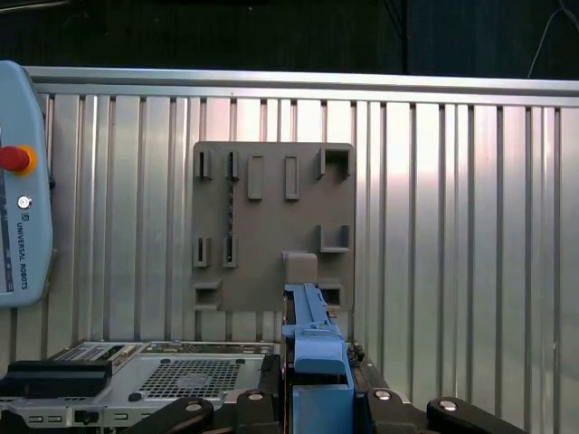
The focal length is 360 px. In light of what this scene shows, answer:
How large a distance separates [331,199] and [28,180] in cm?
36.6

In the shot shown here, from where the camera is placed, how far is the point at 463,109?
1.562 feet

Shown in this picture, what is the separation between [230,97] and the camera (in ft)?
1.539

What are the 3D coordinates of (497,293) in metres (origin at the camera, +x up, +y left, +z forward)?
(-0.096, -0.276, 0.472)

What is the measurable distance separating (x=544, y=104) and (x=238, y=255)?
45.7 centimetres

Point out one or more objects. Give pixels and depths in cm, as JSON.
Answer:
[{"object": "disk", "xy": [315, 334], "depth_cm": 14.2}, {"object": "teach pendant", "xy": [19, 180], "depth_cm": 41.9}]

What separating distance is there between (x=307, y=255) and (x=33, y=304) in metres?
0.348

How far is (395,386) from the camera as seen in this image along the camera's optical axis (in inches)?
18.36

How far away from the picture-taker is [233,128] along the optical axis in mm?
473

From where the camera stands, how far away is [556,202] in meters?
0.477

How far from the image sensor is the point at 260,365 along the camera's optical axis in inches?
14.95

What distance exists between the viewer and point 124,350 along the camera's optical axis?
1.357 feet

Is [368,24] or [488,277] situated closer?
[488,277]

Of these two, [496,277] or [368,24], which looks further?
[368,24]

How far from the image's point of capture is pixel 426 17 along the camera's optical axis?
1.312 meters

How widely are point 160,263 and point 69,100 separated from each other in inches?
9.60

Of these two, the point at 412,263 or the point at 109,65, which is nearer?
the point at 412,263

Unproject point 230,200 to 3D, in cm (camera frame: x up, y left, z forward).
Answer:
(2.6, 7.4, 44.8)
